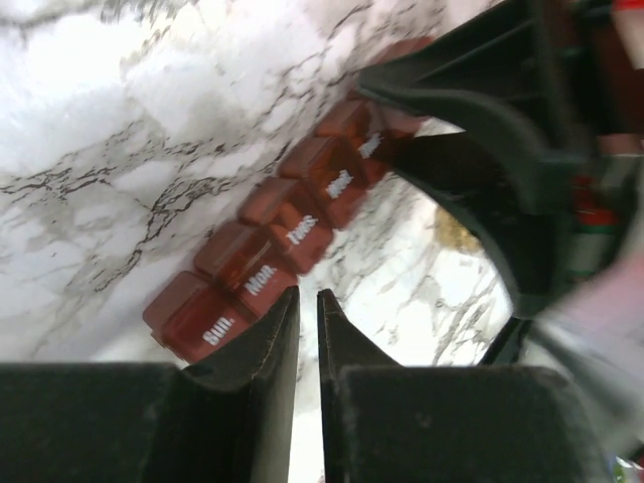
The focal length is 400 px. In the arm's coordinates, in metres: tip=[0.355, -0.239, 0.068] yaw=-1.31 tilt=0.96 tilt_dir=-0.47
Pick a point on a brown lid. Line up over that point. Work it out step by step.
Brown lid: pixel (186, 286)
Where the gripper would land: (269, 281)
Gap right in the image ≈ -0.033 m
Gap up in the image ≈ 0.004 m
Image right, in the arm's axes = (cos(yaw), sin(yaw)) = (cos(-1.31), sin(-1.31)) = (0.258, -0.966)
Image up, in the arm's axes = (-sin(yaw), cos(yaw)) = (0.966, 0.258)
Move = gap right · image right + gap up · image up = -0.033 · (0.258, -0.966) + 0.004 · (0.966, 0.258) = (-0.005, 0.033) m
Goal = tip + move = (0.355, -0.239) + (-0.005, 0.033) = (0.350, -0.206) m
Length of the move = √((-0.005)² + 0.033²) = 0.033 m
Lined up before the move (within 0.02 m)? 0.033 ≥ 0.02, so no
